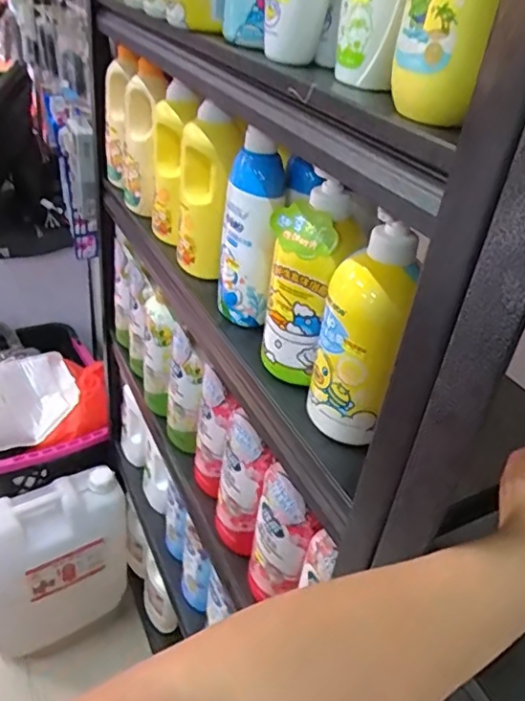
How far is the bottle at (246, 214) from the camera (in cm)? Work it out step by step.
Edges: (266, 135), (234, 324)
True size ≈ 22.0 cm
Size in pixels = √((266 − 234)² + (324 − 135)²) = 192 px
Focal length ≈ 570 px
Distance = focal length × true size / size in pixels = 570 × 22.0 / 192 = 65.3 cm
